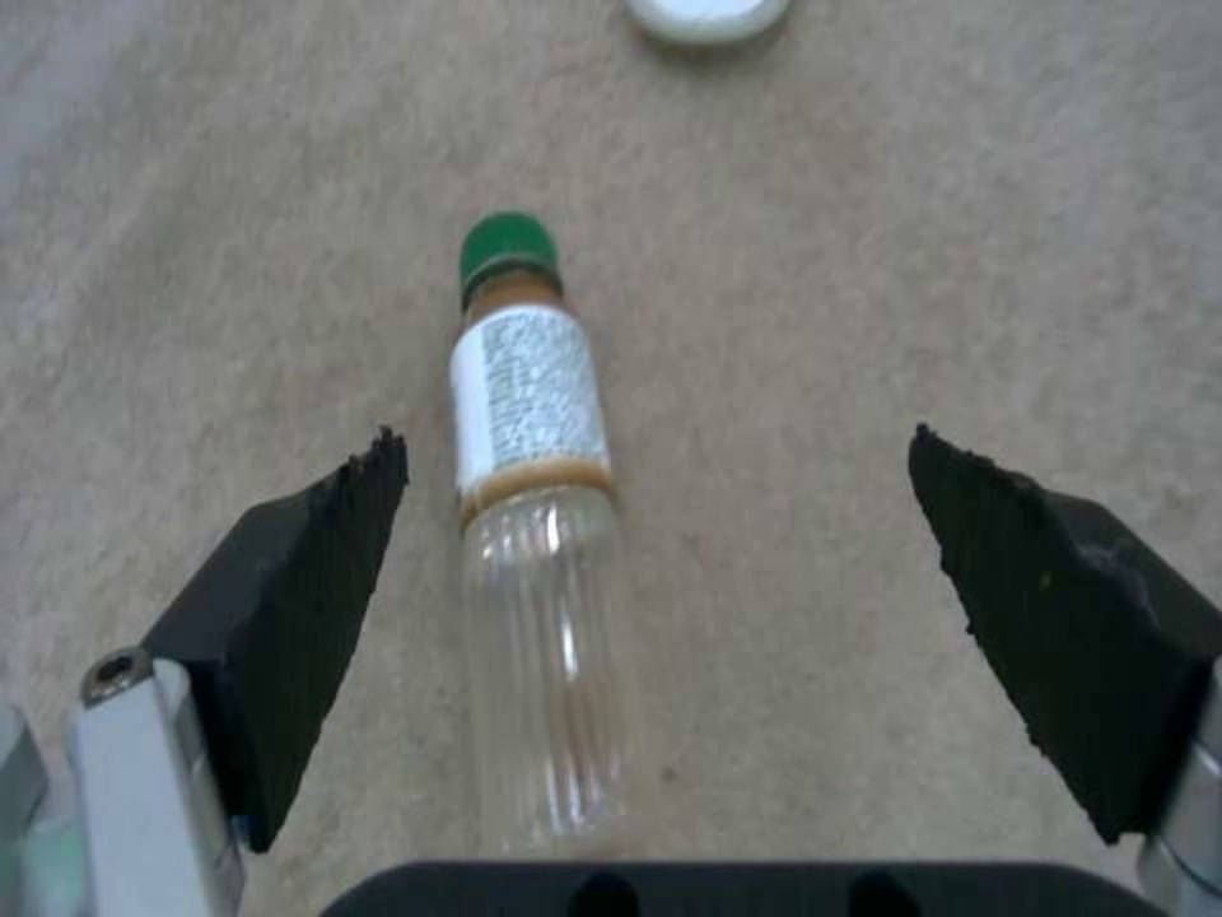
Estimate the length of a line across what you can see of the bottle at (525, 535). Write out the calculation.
Actual size ≈ 4.9 cm
Endpoints: (462, 539), (616, 530)
Size in pixels = √((616 − 462)² + (539 − 530)²) = 154 px
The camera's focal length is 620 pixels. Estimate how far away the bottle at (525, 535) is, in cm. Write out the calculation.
Depth = focal length × actual size / size in pixels = 620 × 4.9 / 154 = 19.7 cm
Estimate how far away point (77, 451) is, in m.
0.282
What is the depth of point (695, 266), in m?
0.268
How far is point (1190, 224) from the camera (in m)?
0.241
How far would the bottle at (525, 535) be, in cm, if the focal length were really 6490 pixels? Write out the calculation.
Depth = focal length × actual size / size in pixels = 6490 × 4.9 / 154 = 206.5 cm
